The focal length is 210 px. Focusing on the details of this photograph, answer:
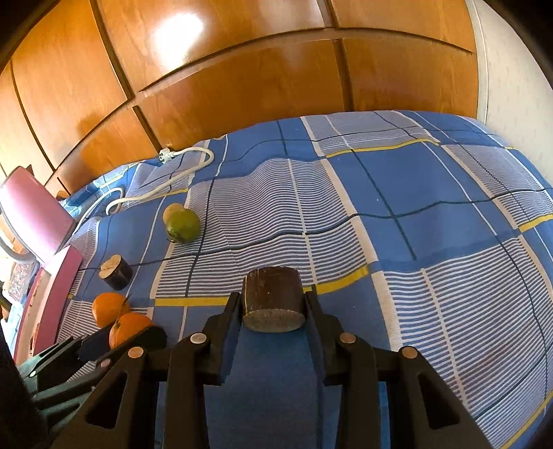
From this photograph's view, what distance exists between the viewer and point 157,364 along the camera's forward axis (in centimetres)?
6.3

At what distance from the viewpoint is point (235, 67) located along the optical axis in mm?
267

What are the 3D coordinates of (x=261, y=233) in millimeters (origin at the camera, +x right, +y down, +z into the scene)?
(-8, -6, 169)

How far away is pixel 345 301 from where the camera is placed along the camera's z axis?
0.375 feet

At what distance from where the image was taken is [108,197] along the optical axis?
352 mm

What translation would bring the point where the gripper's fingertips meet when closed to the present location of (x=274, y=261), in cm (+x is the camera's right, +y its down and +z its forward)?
(0.1, -2.2, 1.9)

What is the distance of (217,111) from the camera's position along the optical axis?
0.327 meters

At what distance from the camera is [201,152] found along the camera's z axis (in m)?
0.312

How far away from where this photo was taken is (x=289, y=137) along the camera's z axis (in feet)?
0.866

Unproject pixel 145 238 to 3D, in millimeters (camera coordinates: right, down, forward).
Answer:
(-146, -3, 214)

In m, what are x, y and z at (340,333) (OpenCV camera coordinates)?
(0.029, 0.039, 0.081)

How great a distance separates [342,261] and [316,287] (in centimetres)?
2.5

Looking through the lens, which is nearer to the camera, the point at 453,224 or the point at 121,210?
the point at 453,224

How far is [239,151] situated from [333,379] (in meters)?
0.286

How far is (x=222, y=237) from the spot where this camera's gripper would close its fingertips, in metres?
0.077

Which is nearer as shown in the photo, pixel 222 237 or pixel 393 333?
pixel 393 333

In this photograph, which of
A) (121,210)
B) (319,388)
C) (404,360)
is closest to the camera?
(404,360)

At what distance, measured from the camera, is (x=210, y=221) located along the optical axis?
0.198 m

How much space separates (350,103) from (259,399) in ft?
1.427

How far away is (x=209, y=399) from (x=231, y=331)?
5.4 centimetres

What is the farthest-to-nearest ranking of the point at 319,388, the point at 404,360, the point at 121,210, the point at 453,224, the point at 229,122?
1. the point at 229,122
2. the point at 121,210
3. the point at 453,224
4. the point at 319,388
5. the point at 404,360

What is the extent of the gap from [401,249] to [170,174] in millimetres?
303

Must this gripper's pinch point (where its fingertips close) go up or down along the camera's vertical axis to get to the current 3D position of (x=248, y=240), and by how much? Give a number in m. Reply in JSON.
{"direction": "up", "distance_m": 0.037}

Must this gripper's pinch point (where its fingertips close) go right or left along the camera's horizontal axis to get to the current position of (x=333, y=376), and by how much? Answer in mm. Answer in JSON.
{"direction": "right", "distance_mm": 21}

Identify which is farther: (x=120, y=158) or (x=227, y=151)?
(x=120, y=158)

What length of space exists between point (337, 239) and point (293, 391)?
0.103 m

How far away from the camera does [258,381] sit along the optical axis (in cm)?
9.6
